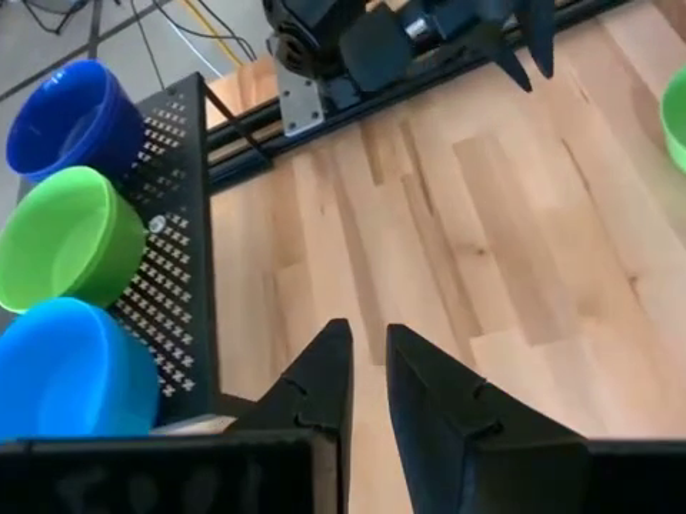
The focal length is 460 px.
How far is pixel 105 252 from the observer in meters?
0.320

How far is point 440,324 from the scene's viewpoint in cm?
40.9

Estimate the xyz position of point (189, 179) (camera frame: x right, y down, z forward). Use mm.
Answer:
(-127, -64, 379)

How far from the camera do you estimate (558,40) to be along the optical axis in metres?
0.478

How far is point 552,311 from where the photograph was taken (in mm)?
380

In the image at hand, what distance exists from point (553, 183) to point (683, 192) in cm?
9.6

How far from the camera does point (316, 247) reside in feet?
1.609

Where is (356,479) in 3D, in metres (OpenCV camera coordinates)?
(0.011, 0.186, 0.385)

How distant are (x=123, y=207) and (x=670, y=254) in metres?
0.421

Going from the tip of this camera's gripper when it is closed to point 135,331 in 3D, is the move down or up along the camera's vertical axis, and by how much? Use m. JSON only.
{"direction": "down", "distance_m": 0.035}

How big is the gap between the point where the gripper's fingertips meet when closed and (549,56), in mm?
267

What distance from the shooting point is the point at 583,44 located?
46.5cm

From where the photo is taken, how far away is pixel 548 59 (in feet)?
0.973

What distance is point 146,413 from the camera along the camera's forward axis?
289 millimetres

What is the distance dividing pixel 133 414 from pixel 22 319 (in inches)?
4.25

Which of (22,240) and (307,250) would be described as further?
(307,250)

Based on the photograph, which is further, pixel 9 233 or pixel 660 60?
pixel 660 60

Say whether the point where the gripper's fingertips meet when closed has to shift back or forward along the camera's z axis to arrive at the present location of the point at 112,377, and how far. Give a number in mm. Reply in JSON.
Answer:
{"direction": "forward", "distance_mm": 157}

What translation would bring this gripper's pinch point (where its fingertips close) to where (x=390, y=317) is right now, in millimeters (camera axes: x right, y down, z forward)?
(37, 36, 320)

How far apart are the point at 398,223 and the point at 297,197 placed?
127 mm

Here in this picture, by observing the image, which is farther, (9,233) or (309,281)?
(309,281)

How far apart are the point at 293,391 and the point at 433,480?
1.04 inches

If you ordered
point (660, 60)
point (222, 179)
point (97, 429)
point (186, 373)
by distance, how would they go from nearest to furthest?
point (97, 429)
point (186, 373)
point (660, 60)
point (222, 179)

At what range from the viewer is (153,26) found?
8.292ft

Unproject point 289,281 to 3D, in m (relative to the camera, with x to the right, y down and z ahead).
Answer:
(-0.057, 0.026, 0.486)

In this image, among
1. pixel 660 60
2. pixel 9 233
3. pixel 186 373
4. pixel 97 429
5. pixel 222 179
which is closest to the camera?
pixel 97 429

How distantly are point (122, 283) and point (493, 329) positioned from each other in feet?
0.985
